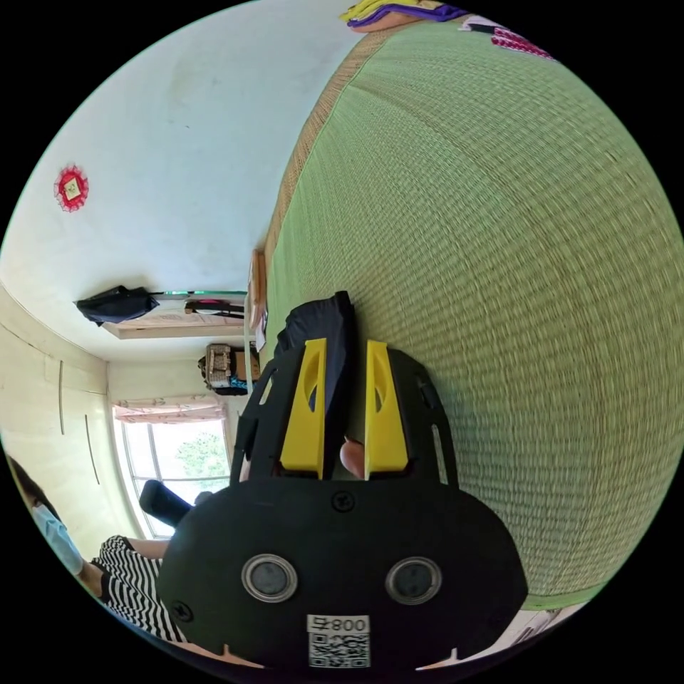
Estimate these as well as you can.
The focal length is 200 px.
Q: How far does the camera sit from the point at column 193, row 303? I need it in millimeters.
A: approximately 1481 mm
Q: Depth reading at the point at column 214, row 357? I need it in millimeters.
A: approximately 2600 mm
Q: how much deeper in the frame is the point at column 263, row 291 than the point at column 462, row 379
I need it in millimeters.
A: approximately 954 mm
